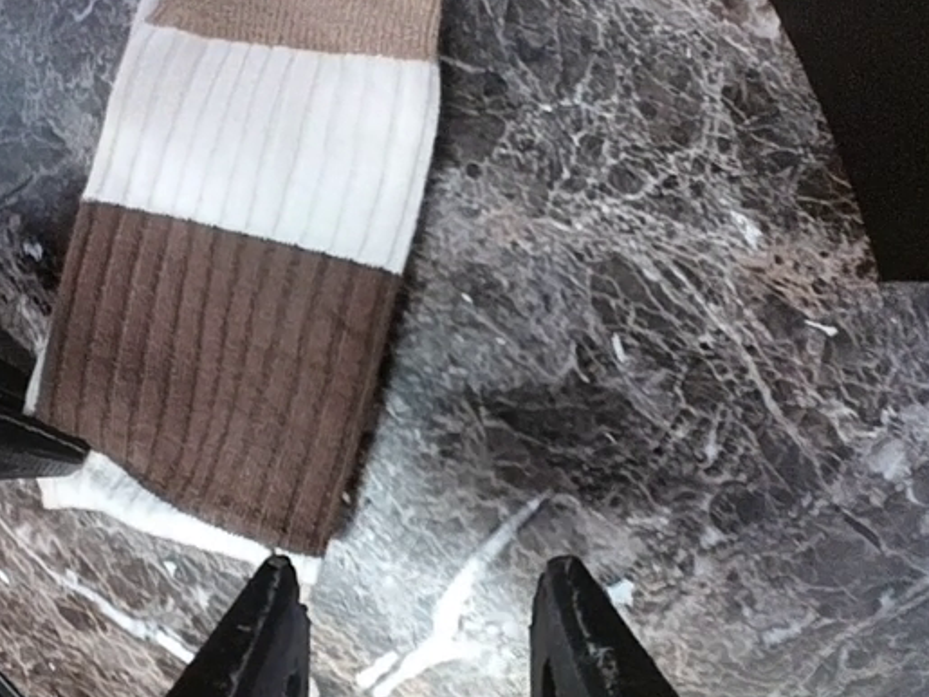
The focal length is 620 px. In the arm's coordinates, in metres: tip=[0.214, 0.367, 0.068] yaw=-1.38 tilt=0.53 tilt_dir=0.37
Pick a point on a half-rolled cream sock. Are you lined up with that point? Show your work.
Half-rolled cream sock: at (242, 237)
Spot straight below the gripper: (451, 487)
Error right in the picture: about -0.046 m
Error up in the picture: about 0.057 m
Picture right, in the arm's axes = (cos(yaw), sin(yaw)) = (cos(-1.38), sin(-1.38)) = (0.190, -0.982)
Picture up, in the arm's axes = (-sin(yaw), cos(yaw)) = (0.982, 0.190)
Move = error right * picture right + error up * picture up = -0.046 * (0.190, -0.982) + 0.057 * (0.982, 0.190) = (0.047, 0.056) m
Goal = tip + move = (0.214, 0.367) + (0.047, 0.056) = (0.261, 0.423) m
Length of the move = sqrt(0.047^2 + 0.056^2) = 0.073 m
Lined up (within 0.02 m)? 0.073 >= 0.02, so no
